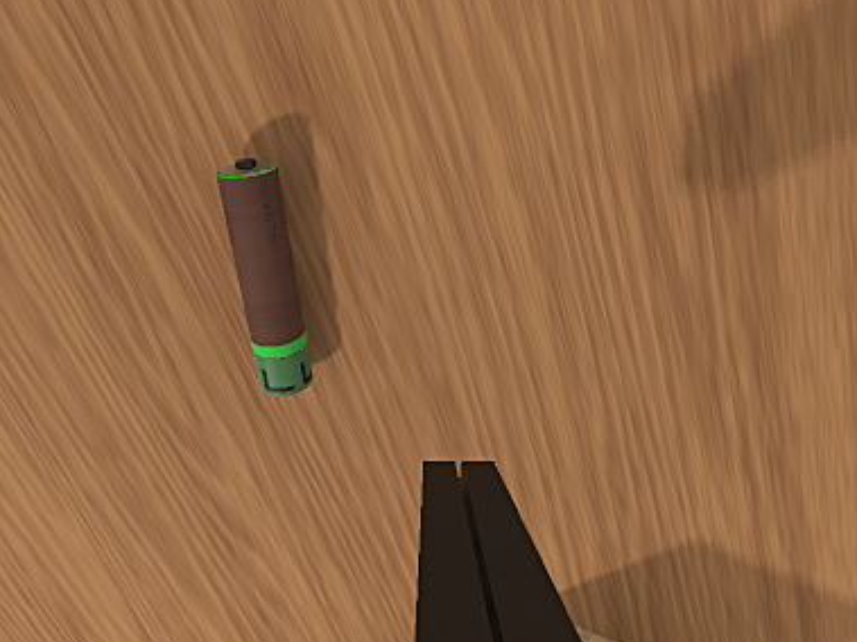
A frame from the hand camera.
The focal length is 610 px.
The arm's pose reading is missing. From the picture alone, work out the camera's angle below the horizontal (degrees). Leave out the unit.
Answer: 60
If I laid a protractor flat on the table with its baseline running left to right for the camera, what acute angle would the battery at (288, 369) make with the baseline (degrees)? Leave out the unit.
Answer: 86
